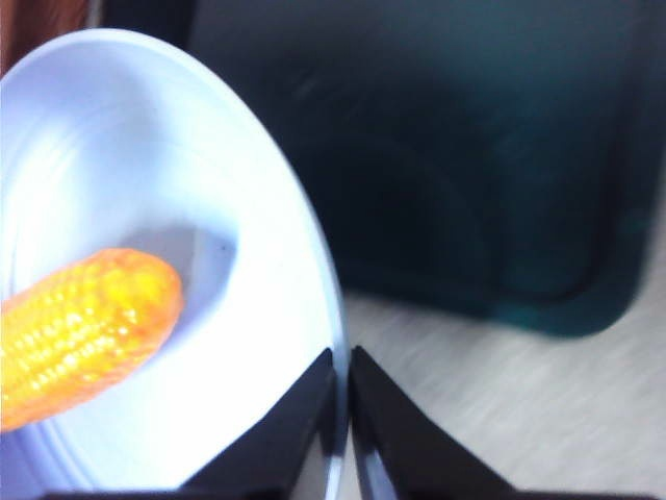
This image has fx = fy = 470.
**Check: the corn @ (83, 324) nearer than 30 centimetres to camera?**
yes

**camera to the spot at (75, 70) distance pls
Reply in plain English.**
Its depth is about 14 centimetres.

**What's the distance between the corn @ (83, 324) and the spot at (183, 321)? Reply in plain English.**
That's roughly 3 centimetres.

